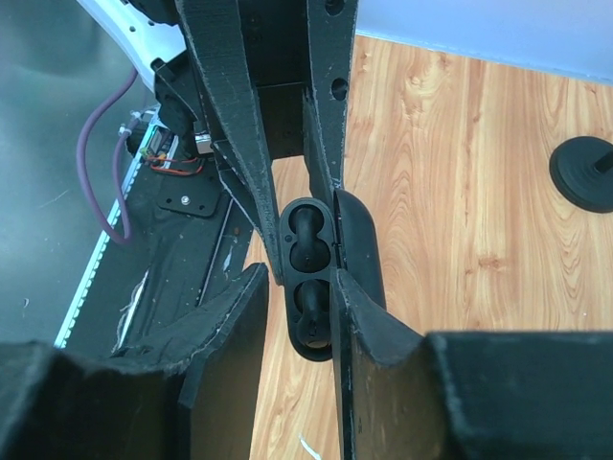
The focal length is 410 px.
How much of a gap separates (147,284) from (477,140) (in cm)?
45.4

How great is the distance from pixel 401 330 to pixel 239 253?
407mm

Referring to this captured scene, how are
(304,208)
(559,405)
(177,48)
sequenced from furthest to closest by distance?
1. (177,48)
2. (304,208)
3. (559,405)

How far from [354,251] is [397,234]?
13.86 inches

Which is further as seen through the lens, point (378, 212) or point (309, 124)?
point (378, 212)

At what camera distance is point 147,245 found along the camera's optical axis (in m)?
0.47

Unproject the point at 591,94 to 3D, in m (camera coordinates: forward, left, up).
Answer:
(0.591, -0.420, 0.200)

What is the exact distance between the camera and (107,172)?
503mm

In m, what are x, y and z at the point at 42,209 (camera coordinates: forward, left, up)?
(0.480, 0.307, 0.024)

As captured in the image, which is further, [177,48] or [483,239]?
[483,239]

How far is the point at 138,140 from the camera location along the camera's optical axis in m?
0.52

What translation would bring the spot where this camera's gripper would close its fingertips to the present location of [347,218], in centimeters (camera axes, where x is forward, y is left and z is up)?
(0.7, -1.9, 2.2)

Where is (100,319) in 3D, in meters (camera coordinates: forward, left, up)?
(0.434, 0.217, -0.094)

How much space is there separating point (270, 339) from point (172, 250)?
150 millimetres

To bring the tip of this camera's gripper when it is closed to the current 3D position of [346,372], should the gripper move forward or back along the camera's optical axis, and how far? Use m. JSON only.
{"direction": "back", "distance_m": 0.062}

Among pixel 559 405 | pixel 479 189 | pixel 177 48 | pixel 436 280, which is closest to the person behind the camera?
pixel 559 405

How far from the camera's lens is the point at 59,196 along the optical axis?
19.17 inches

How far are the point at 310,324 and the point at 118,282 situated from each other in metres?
0.36

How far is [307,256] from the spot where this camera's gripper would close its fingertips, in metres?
0.02

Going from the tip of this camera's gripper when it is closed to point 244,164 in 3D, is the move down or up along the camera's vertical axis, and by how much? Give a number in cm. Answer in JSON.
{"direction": "up", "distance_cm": 4.5}

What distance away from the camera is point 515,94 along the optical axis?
1.912 feet

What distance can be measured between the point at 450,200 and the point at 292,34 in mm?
388

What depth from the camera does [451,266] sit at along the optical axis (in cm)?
47.9

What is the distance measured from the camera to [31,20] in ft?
1.93

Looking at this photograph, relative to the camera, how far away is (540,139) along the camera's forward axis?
0.56m

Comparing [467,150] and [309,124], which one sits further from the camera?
[467,150]

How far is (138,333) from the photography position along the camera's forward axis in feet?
1.42
